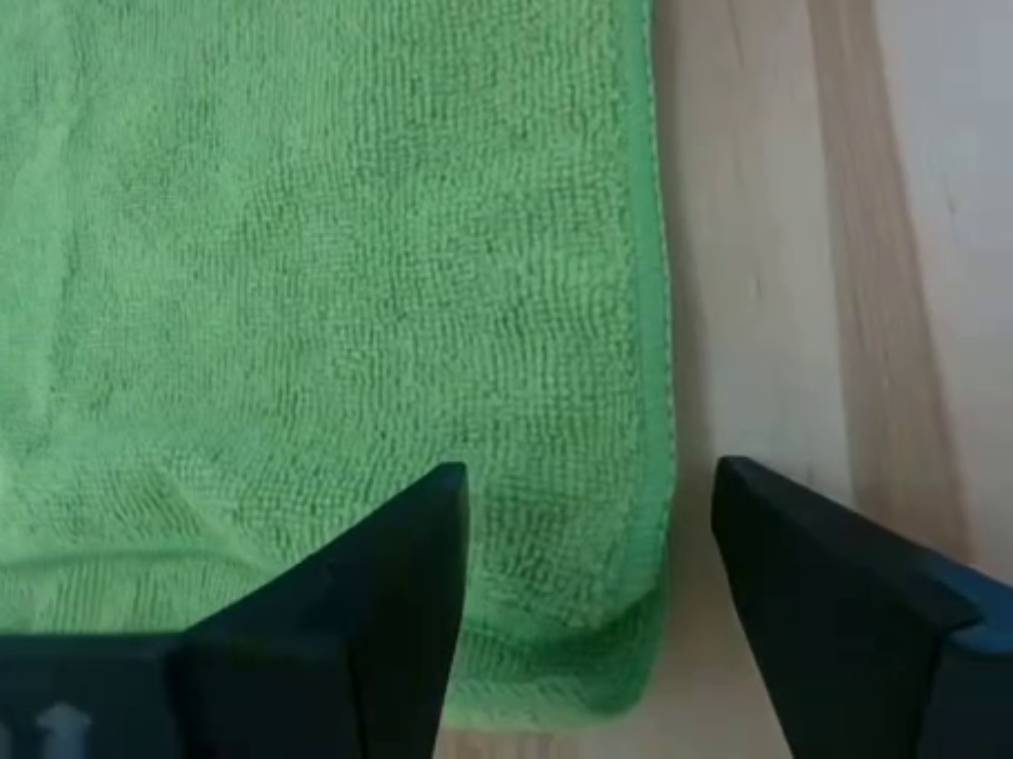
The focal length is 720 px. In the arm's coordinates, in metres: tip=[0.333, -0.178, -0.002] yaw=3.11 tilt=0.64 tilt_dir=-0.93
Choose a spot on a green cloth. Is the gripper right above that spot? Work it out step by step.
Green cloth: at (236, 238)
Where the gripper would land: (611, 489)
Gap right in the image ~ -0.084 m
Gap up in the image ~ 0.054 m
Image right, in the arm's axes = (cos(yaw), sin(yaw)) = (cos(3.11), sin(3.11)) = (-1.000, 0.032)
Image up, in the arm's axes = (-sin(yaw), cos(yaw)) = (-0.032, -1.000)
Move = gap right * image right + gap up * image up = -0.084 * (-1.000, 0.032) + 0.054 * (-0.032, -1.000) = (0.082, -0.057) m
Target = tip + move = (0.333, -0.178) + (0.082, -0.057) = (0.415, -0.235) m
Distance to move = sqrt(0.082**2 + (-0.057)**2) = 0.100 m
Lined up (within 0.02 m)? 0.100 >= 0.02, so no
